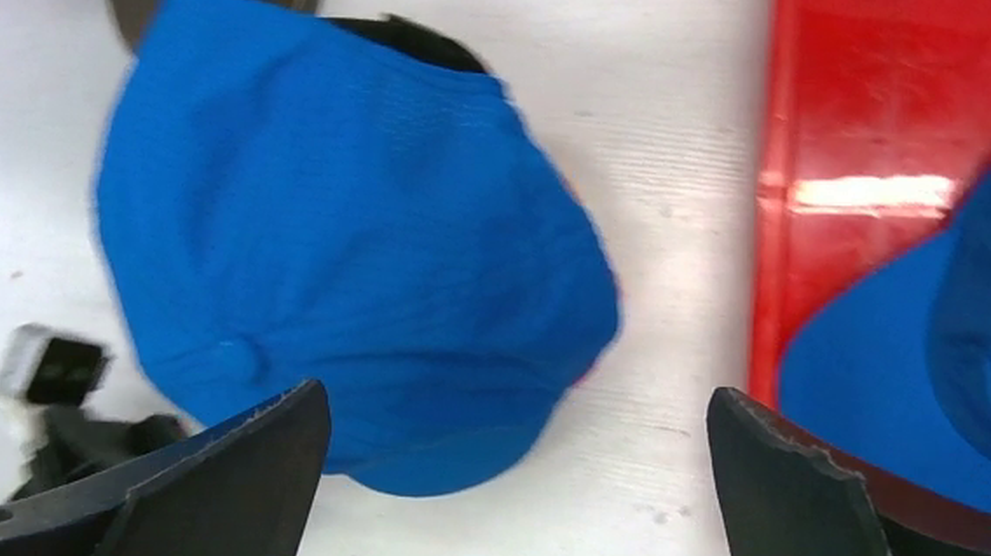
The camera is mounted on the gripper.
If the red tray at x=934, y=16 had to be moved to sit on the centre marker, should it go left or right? left
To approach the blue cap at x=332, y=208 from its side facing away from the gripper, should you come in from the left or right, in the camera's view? left
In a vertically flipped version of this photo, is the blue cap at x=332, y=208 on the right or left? left
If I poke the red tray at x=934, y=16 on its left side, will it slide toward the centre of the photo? no
